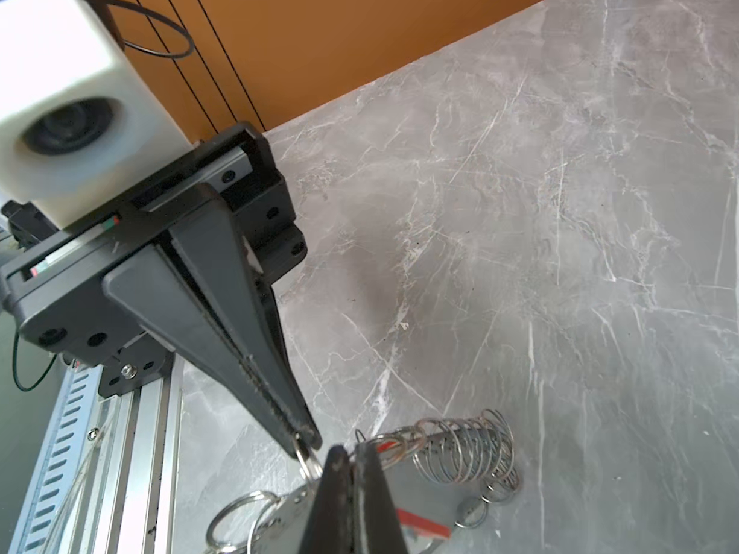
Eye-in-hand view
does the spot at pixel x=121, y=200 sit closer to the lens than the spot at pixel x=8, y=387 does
Yes
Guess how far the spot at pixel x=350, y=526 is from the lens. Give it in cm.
7.5
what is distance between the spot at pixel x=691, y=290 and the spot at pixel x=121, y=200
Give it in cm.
33.3
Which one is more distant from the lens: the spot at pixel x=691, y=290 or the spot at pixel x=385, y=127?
spot at pixel x=385, y=127
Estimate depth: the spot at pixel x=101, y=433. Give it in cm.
35.3
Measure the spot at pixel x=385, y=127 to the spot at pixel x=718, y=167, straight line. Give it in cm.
32.6
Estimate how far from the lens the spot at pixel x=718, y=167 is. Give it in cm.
32.8
